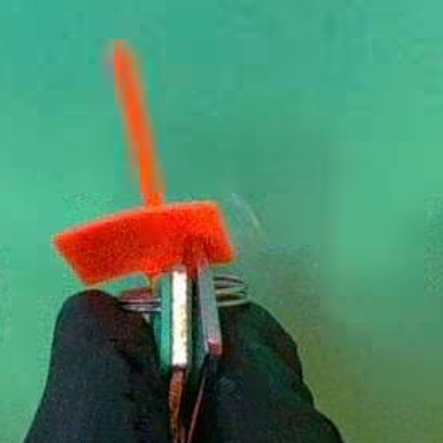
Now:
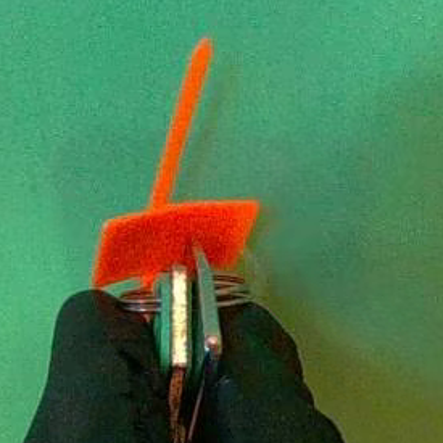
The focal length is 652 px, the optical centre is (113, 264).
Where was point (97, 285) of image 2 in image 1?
on the gripper
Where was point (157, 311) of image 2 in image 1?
on the gripper
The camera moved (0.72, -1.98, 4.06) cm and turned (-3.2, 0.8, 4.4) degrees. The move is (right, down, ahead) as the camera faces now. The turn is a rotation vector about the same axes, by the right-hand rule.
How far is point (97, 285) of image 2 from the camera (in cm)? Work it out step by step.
Same point in image 1: it moves with the camera, so can't triangulate
Estimated depth ~ 10.2 cm
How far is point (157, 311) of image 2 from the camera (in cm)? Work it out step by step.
Same point in image 1: it moves with the camera, so can't triangulate
Estimated depth ~ 9.4 cm
